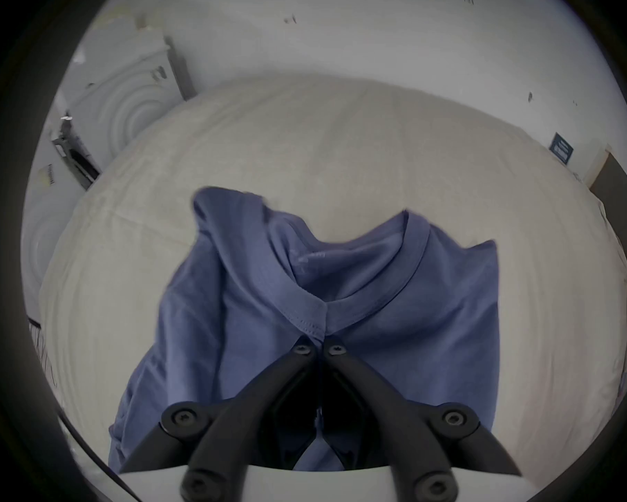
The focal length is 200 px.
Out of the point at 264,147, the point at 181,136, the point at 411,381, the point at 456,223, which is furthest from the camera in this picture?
the point at 181,136

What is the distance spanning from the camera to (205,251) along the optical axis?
14.1 centimetres

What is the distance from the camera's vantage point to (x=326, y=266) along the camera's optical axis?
129 millimetres

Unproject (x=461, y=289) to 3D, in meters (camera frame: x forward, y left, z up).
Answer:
(0.115, -0.108, -0.028)

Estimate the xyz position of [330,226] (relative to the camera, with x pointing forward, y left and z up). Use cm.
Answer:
(15.9, -1.3, 2.0)

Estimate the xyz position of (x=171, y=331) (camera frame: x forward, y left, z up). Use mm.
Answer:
(107, 101, -56)

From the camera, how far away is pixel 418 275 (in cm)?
12.4

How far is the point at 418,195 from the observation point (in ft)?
0.563

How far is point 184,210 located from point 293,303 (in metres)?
0.168

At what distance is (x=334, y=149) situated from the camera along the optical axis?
217mm

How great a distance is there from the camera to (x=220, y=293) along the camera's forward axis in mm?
134

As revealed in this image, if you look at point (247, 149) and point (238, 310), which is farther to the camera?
point (247, 149)

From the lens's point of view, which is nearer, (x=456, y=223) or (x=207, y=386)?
(x=207, y=386)

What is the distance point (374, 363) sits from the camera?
10.4 cm

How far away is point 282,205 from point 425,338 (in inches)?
6.19

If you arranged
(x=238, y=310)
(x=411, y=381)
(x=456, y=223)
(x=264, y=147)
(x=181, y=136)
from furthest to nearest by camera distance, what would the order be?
(x=181, y=136) → (x=264, y=147) → (x=456, y=223) → (x=238, y=310) → (x=411, y=381)

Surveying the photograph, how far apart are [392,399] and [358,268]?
0.287ft

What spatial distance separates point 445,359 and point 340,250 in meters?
0.106

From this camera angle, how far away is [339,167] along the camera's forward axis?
197 mm

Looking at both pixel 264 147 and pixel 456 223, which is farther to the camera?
pixel 264 147

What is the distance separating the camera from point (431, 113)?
12.17 inches

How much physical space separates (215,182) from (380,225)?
18.7 cm

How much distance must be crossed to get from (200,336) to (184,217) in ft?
0.431
